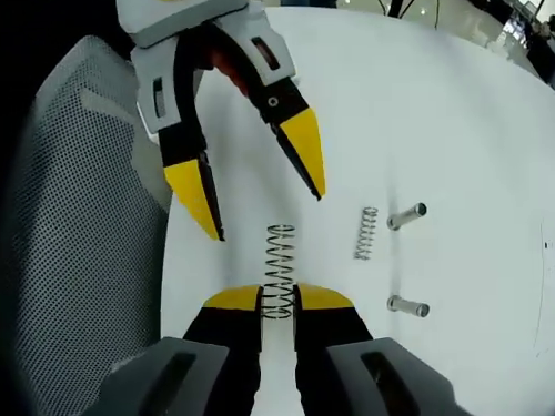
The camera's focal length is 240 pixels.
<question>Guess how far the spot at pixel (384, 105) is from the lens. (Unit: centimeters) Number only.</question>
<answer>26.3</answer>
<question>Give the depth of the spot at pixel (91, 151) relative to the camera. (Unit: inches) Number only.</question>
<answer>6.7</answer>
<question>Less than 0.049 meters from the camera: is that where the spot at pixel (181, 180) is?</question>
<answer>no</answer>
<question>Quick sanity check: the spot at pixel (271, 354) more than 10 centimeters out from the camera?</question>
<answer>yes</answer>
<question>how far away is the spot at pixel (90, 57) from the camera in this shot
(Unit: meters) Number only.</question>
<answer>0.136</answer>
